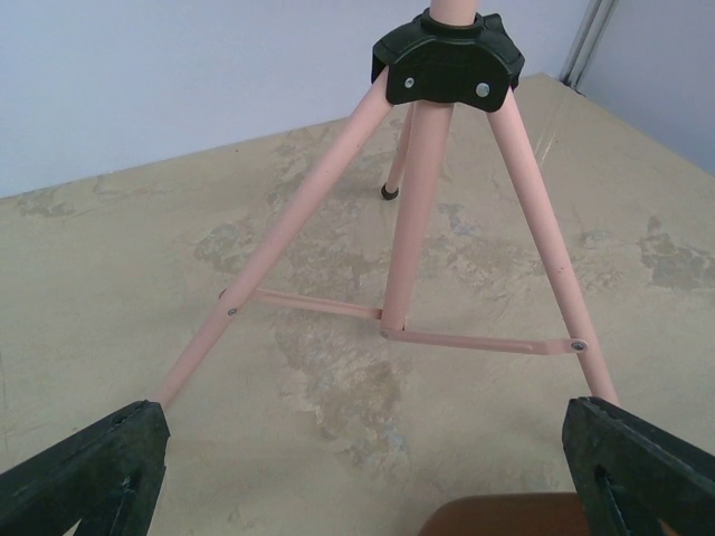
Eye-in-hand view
(1) What is the two-direction offset between the gripper axis and the pink leg at (509, 133)?
A) right 6 centimeters, then down 4 centimeters B) left 6 centimeters, then up 4 centimeters C) left 6 centimeters, then down 4 centimeters D) right 6 centimeters, then up 4 centimeters
Solution: D
(2) how far left or right do the fingers have to go to be in line with the pink stand at (422, 140)
A) right 3 centimeters B) left 3 centimeters
Solution: A
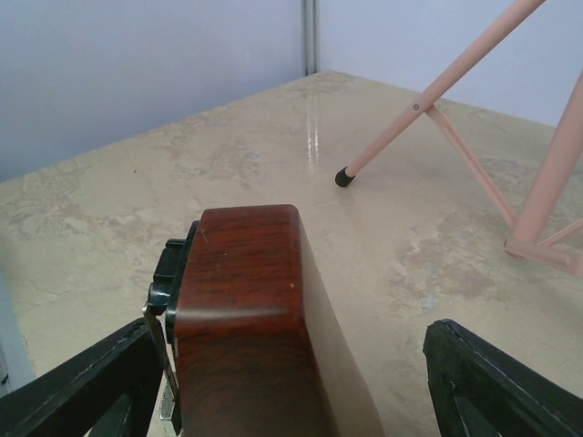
(3) What is the two-direction offset between the gripper axis and the pink leg at (460, 66)?
A) right 12 centimeters, then up 6 centimeters B) right 12 centimeters, then down 6 centimeters C) left 12 centimeters, then up 6 centimeters D) left 12 centimeters, then down 6 centimeters
Solution: A
(4) how far left or right do the fingers have to go to be in line with the pink stand at (566, 147)
A) right 18 centimeters B) left 18 centimeters
Solution: A
